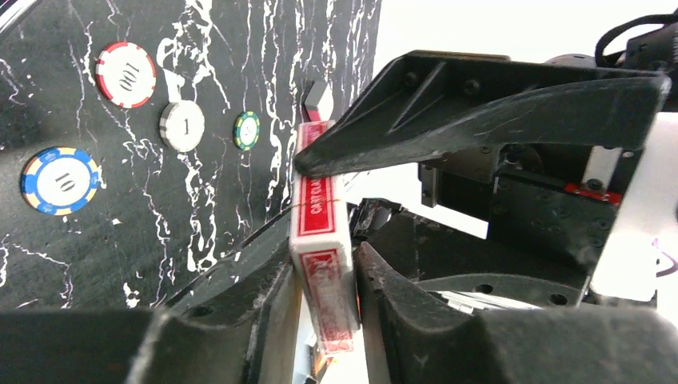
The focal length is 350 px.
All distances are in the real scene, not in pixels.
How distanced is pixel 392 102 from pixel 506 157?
0.203 feet

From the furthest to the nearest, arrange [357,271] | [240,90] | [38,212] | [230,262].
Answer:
[230,262]
[240,90]
[38,212]
[357,271]

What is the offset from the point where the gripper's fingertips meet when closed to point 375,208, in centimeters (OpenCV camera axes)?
(7.0, 0.3, 40.0)

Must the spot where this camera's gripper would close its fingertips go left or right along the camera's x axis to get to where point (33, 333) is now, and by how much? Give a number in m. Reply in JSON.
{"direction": "left", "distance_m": 0.025}

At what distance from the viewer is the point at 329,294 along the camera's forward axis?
11.5cm

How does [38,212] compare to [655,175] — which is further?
[38,212]

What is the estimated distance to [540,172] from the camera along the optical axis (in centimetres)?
16.0

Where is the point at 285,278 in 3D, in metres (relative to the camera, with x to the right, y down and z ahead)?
(-0.013, 0.022, 0.093)

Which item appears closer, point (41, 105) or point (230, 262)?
point (41, 105)

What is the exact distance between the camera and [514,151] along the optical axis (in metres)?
0.165

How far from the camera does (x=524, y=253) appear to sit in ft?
0.556

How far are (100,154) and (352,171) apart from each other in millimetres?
176

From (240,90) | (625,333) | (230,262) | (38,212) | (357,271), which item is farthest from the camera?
(230,262)

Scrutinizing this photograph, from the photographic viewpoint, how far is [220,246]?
36.2 centimetres

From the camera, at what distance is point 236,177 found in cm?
35.8

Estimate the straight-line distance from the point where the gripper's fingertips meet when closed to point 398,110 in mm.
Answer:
64

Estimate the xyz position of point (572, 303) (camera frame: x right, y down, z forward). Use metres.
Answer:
(0.109, 0.049, 0.156)

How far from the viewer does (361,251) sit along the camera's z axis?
0.117 meters

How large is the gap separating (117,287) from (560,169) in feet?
0.954

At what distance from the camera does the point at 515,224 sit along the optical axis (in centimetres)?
17.1

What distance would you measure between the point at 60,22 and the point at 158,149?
0.320 ft

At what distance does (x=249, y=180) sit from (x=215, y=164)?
0.065 m

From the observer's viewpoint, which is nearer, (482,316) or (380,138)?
(482,316)

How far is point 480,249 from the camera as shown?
173 millimetres

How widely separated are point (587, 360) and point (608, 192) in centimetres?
14.7

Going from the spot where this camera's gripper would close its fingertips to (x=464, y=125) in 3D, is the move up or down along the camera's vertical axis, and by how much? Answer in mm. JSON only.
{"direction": "up", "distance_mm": 43}

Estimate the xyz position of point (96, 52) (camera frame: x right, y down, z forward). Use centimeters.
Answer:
(-13.8, -8.3, 19.9)
